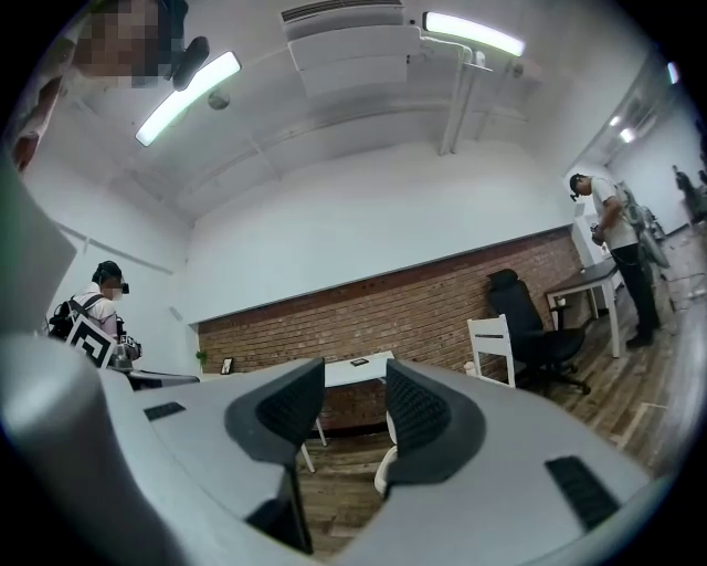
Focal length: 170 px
<question>quick q: the point at column 324, row 243 under 90 cm from the cam?</question>
<answer>nope</answer>
<question>Next, the distance between the point at column 287, row 220 and the point at column 451, row 342.</question>
<answer>It's about 205 cm.</answer>
<question>What is the distance between the point at column 375, row 302 and the point at column 460, row 223, measured point to point?</question>
<answer>That's roughly 114 cm.</answer>
<question>distance camera the point at column 451, row 342</question>
<answer>It's about 131 cm away.</answer>
<question>Give me the range from the camera to the point at column 375, row 302.</question>
<answer>Looks like 150 cm.</answer>
<question>Range to the point at column 229, row 293?</question>
<answer>Looks like 160 cm.</answer>
